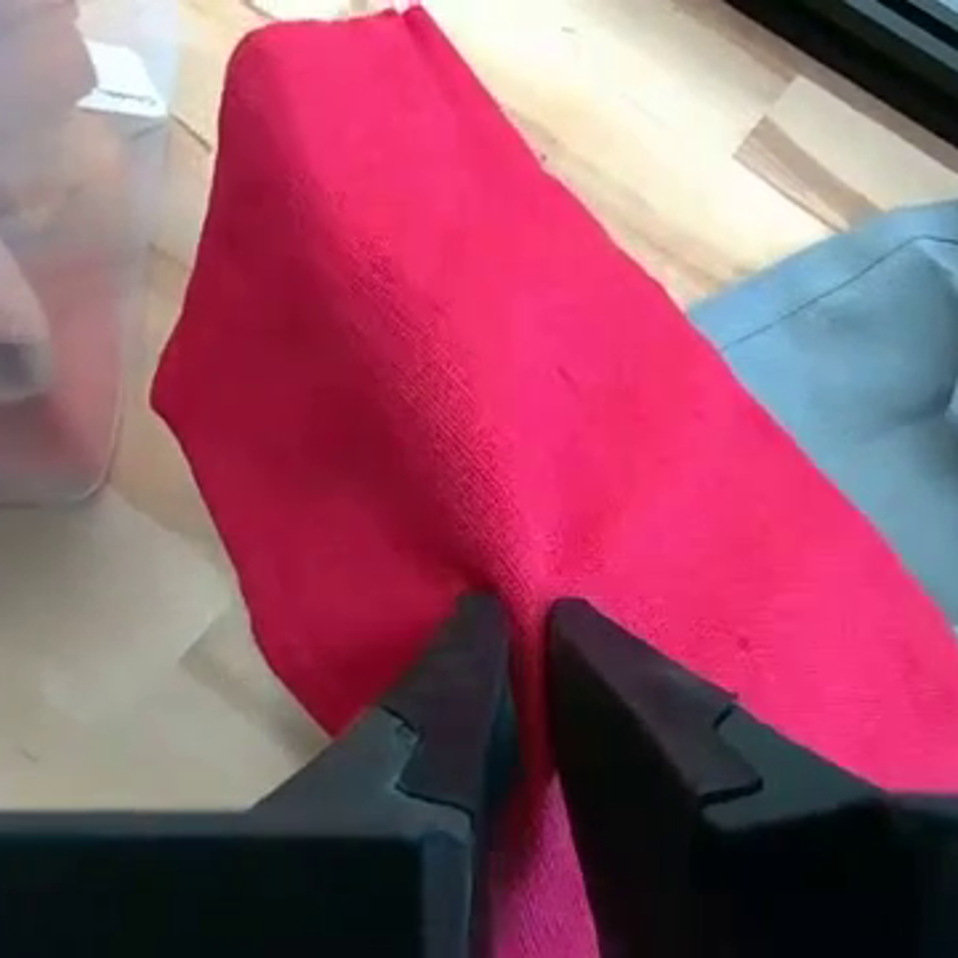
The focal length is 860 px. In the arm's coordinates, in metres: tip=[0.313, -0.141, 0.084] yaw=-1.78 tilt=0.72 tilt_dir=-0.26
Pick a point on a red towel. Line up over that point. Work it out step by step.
Red towel: pixel (461, 429)
Spot straight below the gripper: (475, 710)
Error right in the picture ≈ -0.009 m
Error up in the picture ≈ 0.026 m
Picture right, in the arm's axes = (cos(yaw), sin(yaw)) = (cos(-1.78), sin(-1.78)) = (-0.208, -0.978)
Picture up, in the arm's axes = (-sin(yaw), cos(yaw)) = (0.978, -0.208)
Move = error right × picture right + error up × picture up = -0.009 × (-0.208, -0.978) + 0.026 × (0.978, -0.208) = (0.027, 0.003) m
Goal = tip + move = (0.313, -0.141) + (0.027, 0.003) = (0.340, -0.138) m
Length of the move = √(0.027² + 0.003²) = 0.027 m
Already lined up (within 0.02 m)? 0.027 ≥ 0.02, so no
